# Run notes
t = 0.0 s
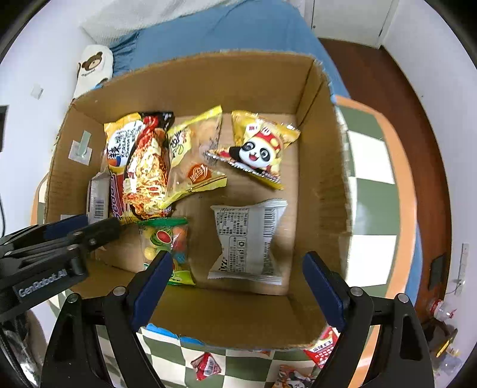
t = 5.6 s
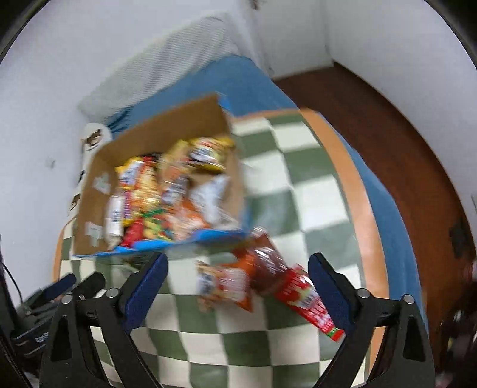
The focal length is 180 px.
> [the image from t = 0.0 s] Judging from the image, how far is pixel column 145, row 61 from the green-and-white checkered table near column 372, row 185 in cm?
117.5
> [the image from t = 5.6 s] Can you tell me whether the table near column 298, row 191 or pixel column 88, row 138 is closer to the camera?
table near column 298, row 191
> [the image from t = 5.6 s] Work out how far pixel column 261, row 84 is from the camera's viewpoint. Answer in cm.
92.8
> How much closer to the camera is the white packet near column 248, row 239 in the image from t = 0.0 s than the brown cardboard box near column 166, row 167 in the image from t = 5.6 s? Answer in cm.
12.8
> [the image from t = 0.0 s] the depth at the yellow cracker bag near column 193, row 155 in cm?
17.5
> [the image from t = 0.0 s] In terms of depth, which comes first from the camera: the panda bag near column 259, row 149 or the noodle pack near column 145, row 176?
panda bag
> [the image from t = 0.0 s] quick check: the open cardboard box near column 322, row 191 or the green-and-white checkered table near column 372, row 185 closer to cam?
open cardboard box
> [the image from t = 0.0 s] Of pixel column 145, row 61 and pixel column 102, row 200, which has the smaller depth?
pixel column 102, row 200
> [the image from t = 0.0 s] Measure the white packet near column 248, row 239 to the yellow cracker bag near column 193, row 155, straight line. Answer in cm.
10.0
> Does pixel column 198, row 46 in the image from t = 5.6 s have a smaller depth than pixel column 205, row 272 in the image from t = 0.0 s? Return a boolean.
False
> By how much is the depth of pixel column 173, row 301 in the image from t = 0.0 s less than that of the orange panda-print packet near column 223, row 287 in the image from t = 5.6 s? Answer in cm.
7.6
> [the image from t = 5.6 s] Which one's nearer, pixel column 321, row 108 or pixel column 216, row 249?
pixel column 216, row 249
